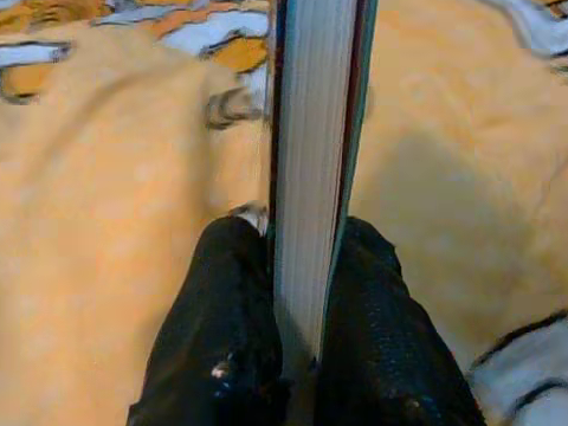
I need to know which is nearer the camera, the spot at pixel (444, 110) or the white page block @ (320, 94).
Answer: The white page block @ (320, 94).
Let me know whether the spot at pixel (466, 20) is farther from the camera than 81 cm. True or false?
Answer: False.
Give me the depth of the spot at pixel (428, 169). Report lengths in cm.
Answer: 33.3 cm.
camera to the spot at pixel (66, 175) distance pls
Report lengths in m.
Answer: 0.305 m.
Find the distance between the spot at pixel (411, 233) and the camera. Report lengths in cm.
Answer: 30.2 cm.
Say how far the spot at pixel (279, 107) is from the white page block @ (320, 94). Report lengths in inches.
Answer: 0.2 in.
